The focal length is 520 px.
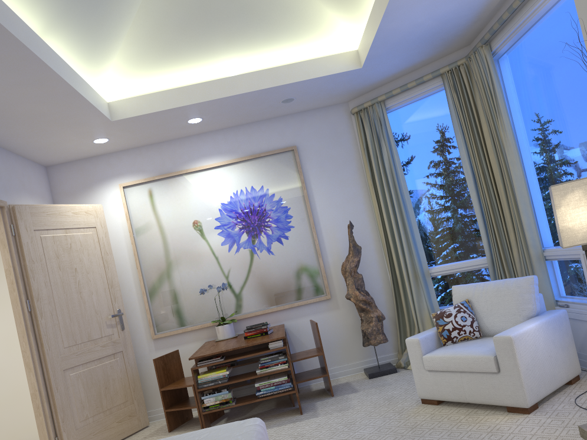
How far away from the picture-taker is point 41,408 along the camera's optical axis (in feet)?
12.4

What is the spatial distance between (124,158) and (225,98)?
133cm

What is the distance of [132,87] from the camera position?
4.19m

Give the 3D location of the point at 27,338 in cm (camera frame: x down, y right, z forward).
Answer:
(88, -196, 381)

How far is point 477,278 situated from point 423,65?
1.84 meters

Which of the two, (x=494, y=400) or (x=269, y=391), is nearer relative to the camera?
(x=494, y=400)

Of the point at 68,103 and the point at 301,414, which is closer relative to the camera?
the point at 68,103

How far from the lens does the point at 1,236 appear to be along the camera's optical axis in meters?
3.88

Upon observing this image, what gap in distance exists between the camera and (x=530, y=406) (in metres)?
2.85

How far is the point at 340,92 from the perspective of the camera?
4.68m

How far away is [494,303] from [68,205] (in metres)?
3.44

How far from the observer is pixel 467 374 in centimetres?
313

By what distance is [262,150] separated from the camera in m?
4.94

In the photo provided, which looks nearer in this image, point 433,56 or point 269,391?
point 269,391

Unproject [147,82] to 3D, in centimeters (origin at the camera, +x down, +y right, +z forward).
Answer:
(-108, -115, 418)

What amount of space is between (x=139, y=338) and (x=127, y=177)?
1.49 meters

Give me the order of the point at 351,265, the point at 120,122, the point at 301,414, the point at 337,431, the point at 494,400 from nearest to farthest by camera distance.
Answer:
1. the point at 494,400
2. the point at 337,431
3. the point at 301,414
4. the point at 120,122
5. the point at 351,265

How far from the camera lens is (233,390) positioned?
4.72m

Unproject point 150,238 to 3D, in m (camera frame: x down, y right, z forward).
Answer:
(0.17, -1.32, 4.83)

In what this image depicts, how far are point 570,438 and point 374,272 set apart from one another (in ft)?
8.36

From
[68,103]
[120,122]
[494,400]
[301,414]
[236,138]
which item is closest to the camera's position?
[494,400]

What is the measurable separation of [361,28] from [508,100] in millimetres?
1239

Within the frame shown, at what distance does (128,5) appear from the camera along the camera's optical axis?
11.8 ft
